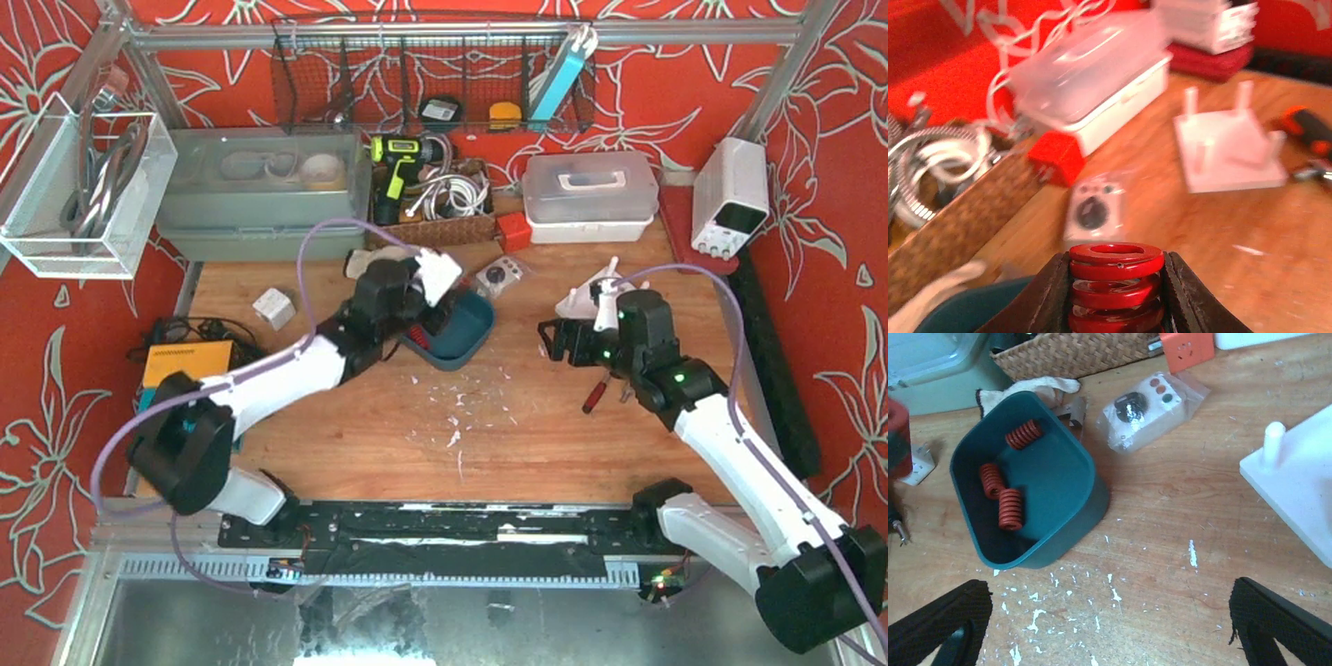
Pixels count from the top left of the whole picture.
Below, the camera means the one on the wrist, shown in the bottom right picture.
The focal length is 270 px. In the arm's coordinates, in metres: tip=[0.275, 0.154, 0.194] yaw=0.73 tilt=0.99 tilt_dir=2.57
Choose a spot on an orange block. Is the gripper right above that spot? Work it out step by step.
Orange block: pixel (1186, 348)
Spot straight below the gripper: (1188, 617)
Offset right in the picture ≈ 0.044 m
Offset up in the picture ≈ 0.303 m
Picture right, in the arm's axes = (cos(yaw), sin(yaw)) = (cos(0.73), sin(0.73)) = (0.745, 0.667)
Picture up, in the arm's axes = (-sin(yaw), cos(yaw)) = (-0.667, 0.745)
Move = offset right × picture right + offset up × picture up = 0.044 × (0.745, 0.667) + 0.303 × (-0.667, 0.745) = (-0.169, 0.255) m
New position = tip + move = (0.275, 0.154) + (-0.169, 0.255) = (0.106, 0.409) m
Distance to move = √((-0.169)² + 0.255²) = 0.306 m
Lined up (within 0.02 m)? 0.306 ≥ 0.02, so no
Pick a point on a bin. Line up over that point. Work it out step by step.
Bin: pixel (1061, 499)
Spot straight below the gripper: (1188, 617)
Offset right in the picture ≈ -0.144 m
Offset up in the picture ≈ 0.145 m
Picture right, in the arm's axes = (cos(yaw), sin(yaw)) = (cos(0.73), sin(0.73)) = (0.745, 0.667)
Picture up, in the arm's axes = (-sin(yaw), cos(yaw)) = (-0.667, 0.745)
Move = offset right × picture right + offset up × picture up = -0.144 × (0.745, 0.667) + 0.145 × (-0.667, 0.745) = (-0.204, 0.012) m
New position = tip + move = (0.275, 0.154) + (-0.204, 0.012) = (0.071, 0.166) m
Distance to move = √((-0.204)² + 0.012²) = 0.204 m
Lined up before moving (within 0.02 m)? 0.204 ≥ 0.02, so no
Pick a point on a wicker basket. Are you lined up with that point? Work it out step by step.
Wicker basket: pixel (1075, 354)
Spot straight below the gripper: (1188, 617)
Offset right in the picture ≈ -0.107 m
Offset up in the picture ≈ 0.352 m
Picture right, in the arm's axes = (cos(yaw), sin(yaw)) = (cos(0.73), sin(0.73)) = (0.745, 0.667)
Picture up, in the arm's axes = (-sin(yaw), cos(yaw)) = (-0.667, 0.745)
Move = offset right × picture right + offset up × picture up = -0.107 × (0.745, 0.667) + 0.352 × (-0.667, 0.745) = (-0.314, 0.191) m
New position = tip + move = (0.275, 0.154) + (-0.314, 0.191) = (-0.039, 0.345) m
Distance to move = √((-0.314)² + 0.191²) = 0.368 m
Lined up (within 0.02 m)? 0.368 ≥ 0.02, so no
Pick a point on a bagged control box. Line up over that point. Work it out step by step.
Bagged control box: pixel (1148, 406)
Spot straight below the gripper: (1188, 617)
Offset right in the picture ≈ -0.009 m
Offset up in the picture ≈ 0.222 m
Picture right, in the arm's axes = (cos(yaw), sin(yaw)) = (cos(0.73), sin(0.73)) = (0.745, 0.667)
Picture up, in the arm's axes = (-sin(yaw), cos(yaw)) = (-0.667, 0.745)
Move = offset right × picture right + offset up × picture up = -0.009 × (0.745, 0.667) + 0.222 × (-0.667, 0.745) = (-0.155, 0.159) m
New position = tip + move = (0.275, 0.154) + (-0.155, 0.159) = (0.120, 0.313) m
Distance to move = √((-0.155)² + 0.159²) = 0.222 m
Lined up before moving (within 0.02 m)? 0.222 ≥ 0.02, so no
